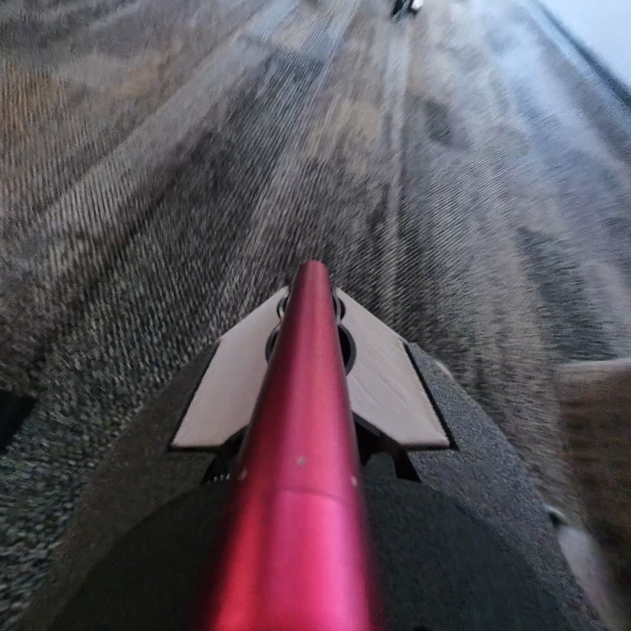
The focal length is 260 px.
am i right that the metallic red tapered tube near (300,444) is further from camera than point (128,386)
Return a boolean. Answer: False
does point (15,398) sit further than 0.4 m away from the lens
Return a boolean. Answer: False
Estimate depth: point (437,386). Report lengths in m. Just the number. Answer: 0.078
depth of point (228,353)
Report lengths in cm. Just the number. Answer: 9.0
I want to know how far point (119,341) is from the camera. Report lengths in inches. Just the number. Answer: 11.8
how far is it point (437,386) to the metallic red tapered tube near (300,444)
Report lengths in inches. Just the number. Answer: 1.8
